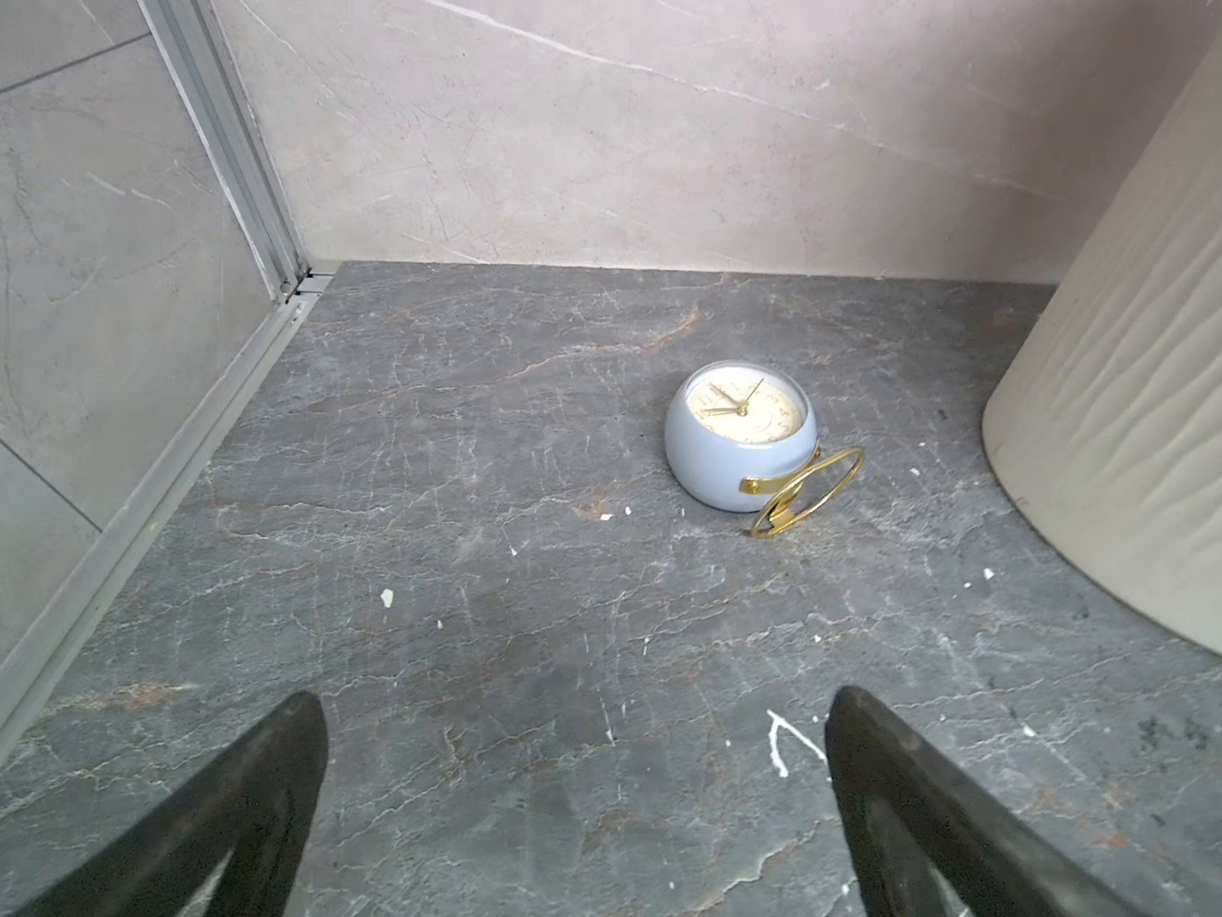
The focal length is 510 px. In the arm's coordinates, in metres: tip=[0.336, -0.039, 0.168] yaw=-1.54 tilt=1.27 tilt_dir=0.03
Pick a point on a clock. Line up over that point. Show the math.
Clock: at (743, 450)
Spot straight below the gripper: (579, 876)
Gap right in the picture ≈ 0.091 m
Gap up in the picture ≈ 0.161 m
Picture right, in the arm's axes = (cos(yaw), sin(yaw)) = (cos(-1.54), sin(-1.54)) = (0.031, -1.000)
Picture up, in the arm's axes = (-sin(yaw), cos(yaw)) = (1.000, 0.031)
Move = gap right · picture right + gap up · picture up = 0.091 · (0.031, -1.000) + 0.161 · (1.000, 0.031) = (0.164, -0.086) m
New position = tip + move = (0.336, -0.039) + (0.164, -0.086) = (0.500, -0.125) m
Distance to move = √(0.164² + (-0.086)²) = 0.185 m
Lined up before moving (within 0.02 m)? 0.185 ≥ 0.02, so no
